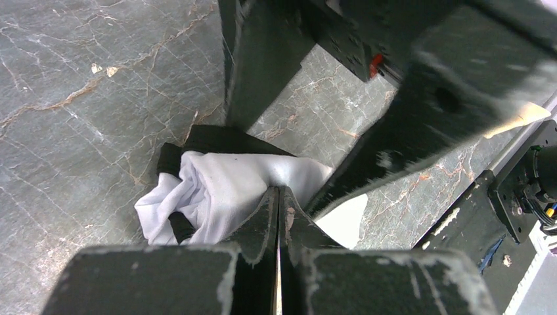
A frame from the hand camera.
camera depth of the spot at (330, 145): 213 mm.
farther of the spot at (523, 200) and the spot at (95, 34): The spot at (523, 200).
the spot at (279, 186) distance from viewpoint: 144 mm.
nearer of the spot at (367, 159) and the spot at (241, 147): The spot at (367, 159).
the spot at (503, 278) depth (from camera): 281 mm.
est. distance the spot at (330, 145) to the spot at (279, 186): 82 mm.
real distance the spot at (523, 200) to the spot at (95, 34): 412 mm.
